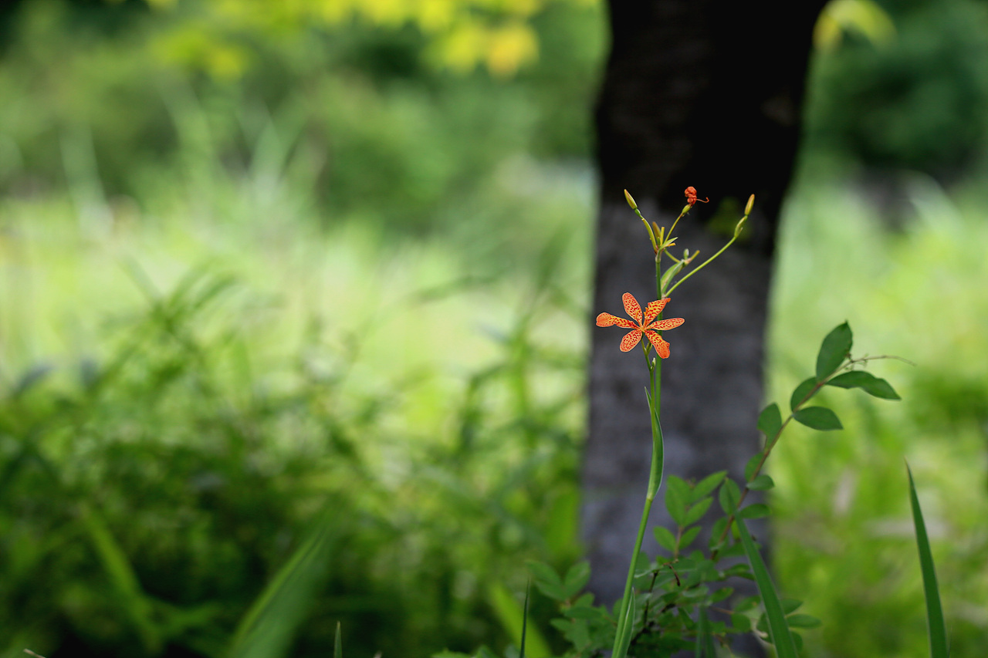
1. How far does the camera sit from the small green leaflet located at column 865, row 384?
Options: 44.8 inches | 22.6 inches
22.6 inches
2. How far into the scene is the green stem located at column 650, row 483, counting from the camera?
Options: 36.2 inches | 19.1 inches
19.1 inches
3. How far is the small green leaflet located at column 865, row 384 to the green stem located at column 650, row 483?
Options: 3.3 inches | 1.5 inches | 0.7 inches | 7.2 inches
7.2 inches
